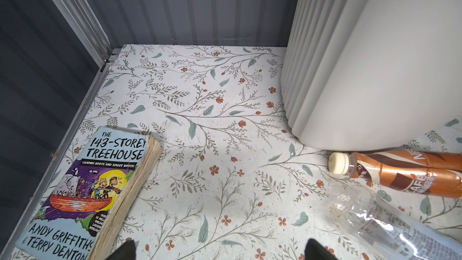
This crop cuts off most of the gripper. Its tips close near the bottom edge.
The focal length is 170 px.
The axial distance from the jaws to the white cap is 17cm.
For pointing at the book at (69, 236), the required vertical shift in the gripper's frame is down.
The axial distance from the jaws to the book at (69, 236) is 10cm.
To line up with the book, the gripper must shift left.
